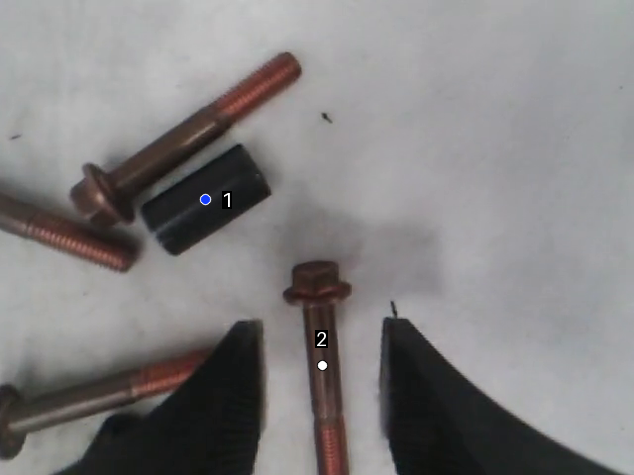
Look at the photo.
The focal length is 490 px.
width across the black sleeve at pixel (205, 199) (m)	0.016
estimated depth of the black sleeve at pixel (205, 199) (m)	0.133
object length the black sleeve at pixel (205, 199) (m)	0.033
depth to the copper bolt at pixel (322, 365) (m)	0.144
